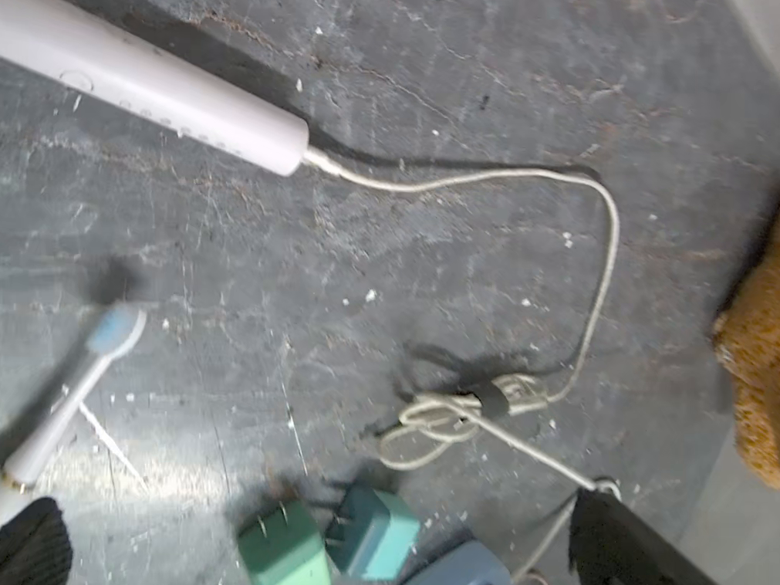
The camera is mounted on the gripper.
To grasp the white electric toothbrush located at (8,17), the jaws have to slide left.
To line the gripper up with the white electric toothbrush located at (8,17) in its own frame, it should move 9.8 cm left and 7.3 cm up.
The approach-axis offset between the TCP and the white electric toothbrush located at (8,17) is 11.2 cm.
